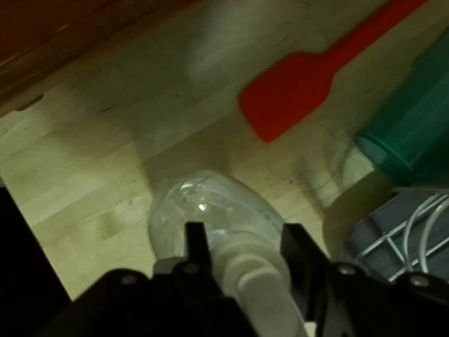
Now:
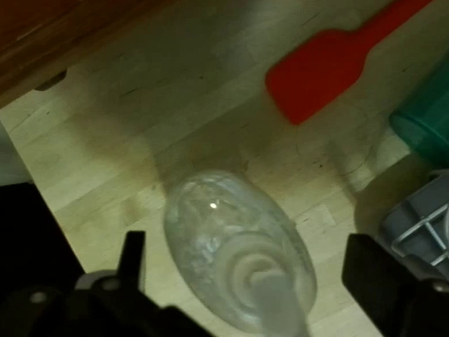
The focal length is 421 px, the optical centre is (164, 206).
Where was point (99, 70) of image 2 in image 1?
[76, 87]
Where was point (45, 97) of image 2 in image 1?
[24, 114]
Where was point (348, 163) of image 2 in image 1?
[316, 179]
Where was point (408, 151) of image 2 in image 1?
[372, 168]
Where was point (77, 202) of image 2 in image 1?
[55, 217]
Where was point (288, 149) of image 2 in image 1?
[260, 166]
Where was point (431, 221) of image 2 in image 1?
[392, 237]
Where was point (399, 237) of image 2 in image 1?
[363, 252]
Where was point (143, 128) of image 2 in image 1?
[120, 145]
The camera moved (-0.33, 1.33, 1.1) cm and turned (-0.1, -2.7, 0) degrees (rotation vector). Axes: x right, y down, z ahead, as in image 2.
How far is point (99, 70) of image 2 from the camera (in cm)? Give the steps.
Same point in image 1: (76, 87)
Lens distortion: small
With the camera's turn undone = (76, 87) rotated by (0.1, 2.7, 0) degrees = (96, 87)
Shift in y = 87 - 70 = 17 px
Pixels from centre = 87 - 206 = -119 px
Depth = (focal length * move down - pixels from centre * move ahead) / shift = (421 * 1.33 - (-119) * 1.1) / 17 = (559.93 - (-130.9)) / 17 = 690.83 / 17 = 40.6 cm
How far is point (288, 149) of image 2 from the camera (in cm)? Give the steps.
Same point in image 1: (260, 166)
Lens distortion: small
With the camera's turn undone = (260, 166) rotated by (0.1, 2.7, 0) degrees = (281, 165)
Shift in y = 165 - 149 = 16 px
Pixels from centre = 165 - 206 = -41 px
Depth = (focal length * move down - pixels from centre * move ahead) / shift = (421 * 1.33 - (-41) * 1.1) / 16 = (559.93 - (-45.1)) / 16 = 605.03 / 16 = 37.8 cm
